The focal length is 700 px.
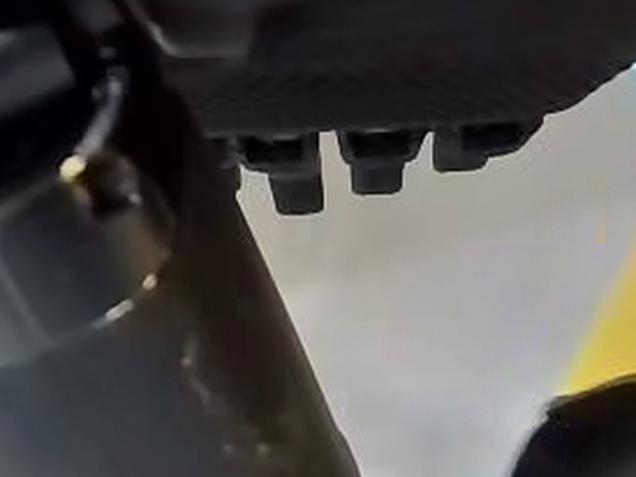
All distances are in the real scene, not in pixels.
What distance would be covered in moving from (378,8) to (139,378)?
36 mm

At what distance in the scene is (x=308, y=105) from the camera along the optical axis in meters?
0.078

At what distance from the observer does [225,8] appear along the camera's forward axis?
0.059m

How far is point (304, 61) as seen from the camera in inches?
2.69

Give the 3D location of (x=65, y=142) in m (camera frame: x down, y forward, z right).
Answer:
(-0.007, 0.056, -0.020)

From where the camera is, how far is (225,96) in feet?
0.245

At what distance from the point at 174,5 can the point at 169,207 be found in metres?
0.015

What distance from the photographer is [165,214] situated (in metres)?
0.058

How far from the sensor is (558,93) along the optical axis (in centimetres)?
7.7

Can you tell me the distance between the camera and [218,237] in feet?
0.205

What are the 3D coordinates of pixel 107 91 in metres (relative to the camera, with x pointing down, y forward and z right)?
(-0.011, 0.058, -0.017)

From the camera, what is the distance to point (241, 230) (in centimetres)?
6.8

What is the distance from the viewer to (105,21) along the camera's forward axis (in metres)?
0.058

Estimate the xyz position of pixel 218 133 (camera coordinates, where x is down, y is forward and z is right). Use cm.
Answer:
(-1.2, 8.8, -1.2)
